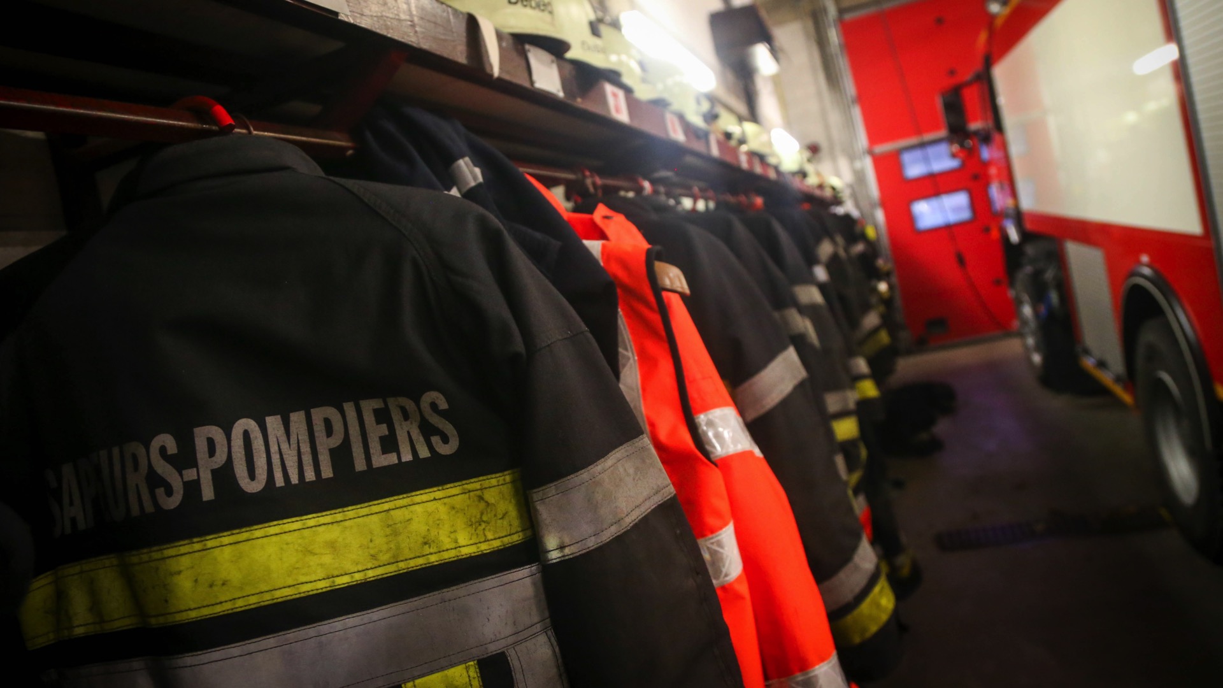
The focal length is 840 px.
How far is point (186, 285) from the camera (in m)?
0.802
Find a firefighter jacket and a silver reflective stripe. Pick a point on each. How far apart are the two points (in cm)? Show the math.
Firefighter jacket: pixel (783, 434), depth: about 128.2 cm
Silver reflective stripe: pixel (598, 501), depth: about 83.2 cm
Offset across the image: about 27.4 cm
Depth offset = 128.2 - 83.2 = 45.0 cm
Distance = sqrt(offset across the image^2 + depth offset^2) = sqrt(27.4^2 + 45.0^2) = 52.7 cm
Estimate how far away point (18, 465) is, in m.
0.817
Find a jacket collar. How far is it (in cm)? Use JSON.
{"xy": [216, 163], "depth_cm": 84.3}
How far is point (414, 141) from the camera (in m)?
1.155
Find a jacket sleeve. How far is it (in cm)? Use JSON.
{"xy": [585, 474], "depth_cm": 83.1}
